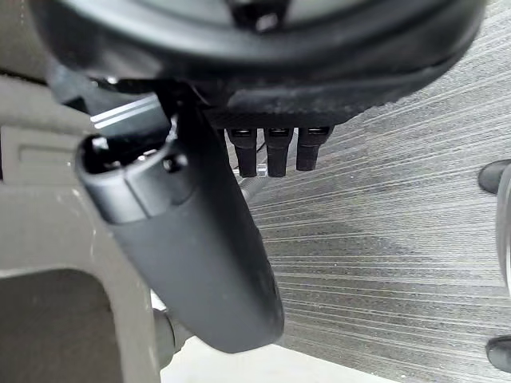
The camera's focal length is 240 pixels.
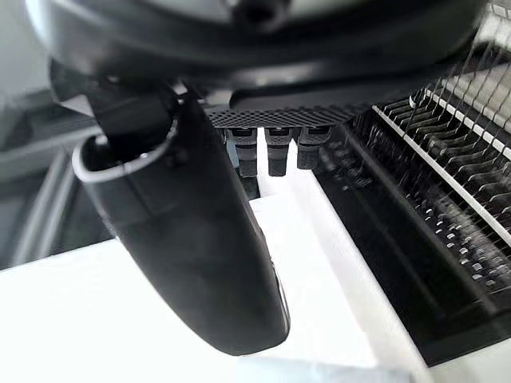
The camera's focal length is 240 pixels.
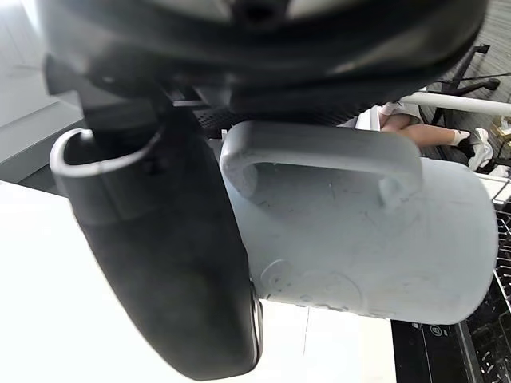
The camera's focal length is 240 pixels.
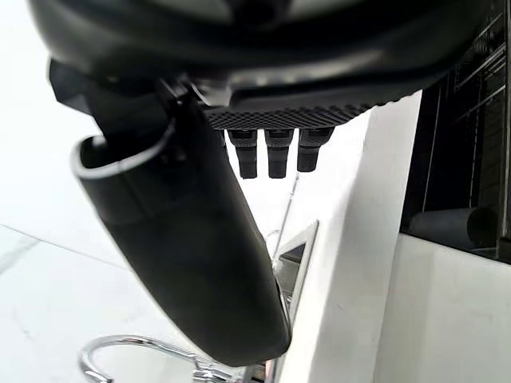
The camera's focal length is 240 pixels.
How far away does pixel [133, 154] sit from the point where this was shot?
5.3 cm
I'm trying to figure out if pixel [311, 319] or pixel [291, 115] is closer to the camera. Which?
pixel [291, 115]
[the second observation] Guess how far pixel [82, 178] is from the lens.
4.8 cm
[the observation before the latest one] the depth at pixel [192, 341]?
6.9 cm
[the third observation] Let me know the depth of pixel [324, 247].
7.9 cm
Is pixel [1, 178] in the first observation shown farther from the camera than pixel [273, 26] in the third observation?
yes
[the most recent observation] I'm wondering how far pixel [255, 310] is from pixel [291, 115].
6.3 cm
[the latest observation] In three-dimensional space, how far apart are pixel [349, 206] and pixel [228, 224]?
12.6 cm
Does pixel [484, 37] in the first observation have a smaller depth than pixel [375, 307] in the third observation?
no
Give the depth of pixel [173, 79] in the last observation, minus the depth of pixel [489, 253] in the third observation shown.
-2.7 cm
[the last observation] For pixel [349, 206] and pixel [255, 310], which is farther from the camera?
pixel [349, 206]
